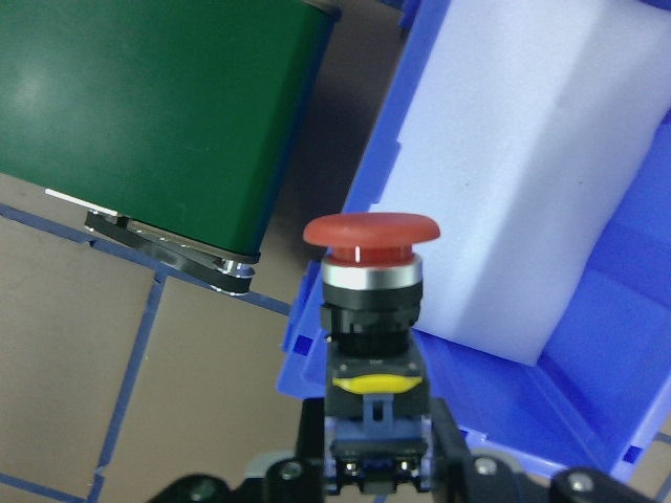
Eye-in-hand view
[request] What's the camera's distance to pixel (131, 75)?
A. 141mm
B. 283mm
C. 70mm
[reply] B
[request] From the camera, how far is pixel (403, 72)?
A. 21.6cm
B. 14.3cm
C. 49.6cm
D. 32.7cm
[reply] A
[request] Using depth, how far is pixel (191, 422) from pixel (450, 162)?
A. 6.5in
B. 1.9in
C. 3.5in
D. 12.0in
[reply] D
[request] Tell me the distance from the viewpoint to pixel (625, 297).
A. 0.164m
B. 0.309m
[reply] B
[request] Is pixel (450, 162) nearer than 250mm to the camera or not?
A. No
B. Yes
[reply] A
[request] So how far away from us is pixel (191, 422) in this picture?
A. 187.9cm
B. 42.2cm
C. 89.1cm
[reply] B
